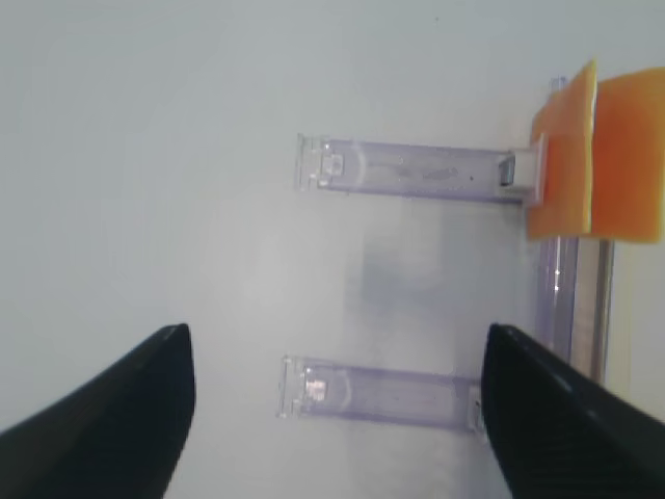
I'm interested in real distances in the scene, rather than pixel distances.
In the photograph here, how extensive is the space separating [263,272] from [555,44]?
24.8 centimetres

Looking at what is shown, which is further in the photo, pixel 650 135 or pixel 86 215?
pixel 86 215

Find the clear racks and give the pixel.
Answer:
[415,172]

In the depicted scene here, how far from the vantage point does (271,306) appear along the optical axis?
0.348 meters

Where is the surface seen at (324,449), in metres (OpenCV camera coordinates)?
(-0.006, 0.149, 0.342)

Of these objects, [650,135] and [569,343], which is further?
[569,343]

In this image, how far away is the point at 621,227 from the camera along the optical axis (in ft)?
0.887

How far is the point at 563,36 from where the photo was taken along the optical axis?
341 millimetres

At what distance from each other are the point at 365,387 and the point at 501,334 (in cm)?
24.8

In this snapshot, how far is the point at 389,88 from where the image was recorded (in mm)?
348

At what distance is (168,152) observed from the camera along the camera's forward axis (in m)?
0.355

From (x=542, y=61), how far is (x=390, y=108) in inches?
4.13

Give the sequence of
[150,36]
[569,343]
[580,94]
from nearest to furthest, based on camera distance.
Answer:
[580,94] < [569,343] < [150,36]

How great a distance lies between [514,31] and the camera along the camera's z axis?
1.125ft

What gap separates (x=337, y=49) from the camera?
1.152 feet

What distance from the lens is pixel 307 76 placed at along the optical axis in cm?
35.2

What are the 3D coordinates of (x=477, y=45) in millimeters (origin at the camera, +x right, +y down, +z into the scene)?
(96, -122, 344)

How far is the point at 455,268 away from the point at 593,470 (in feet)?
0.895
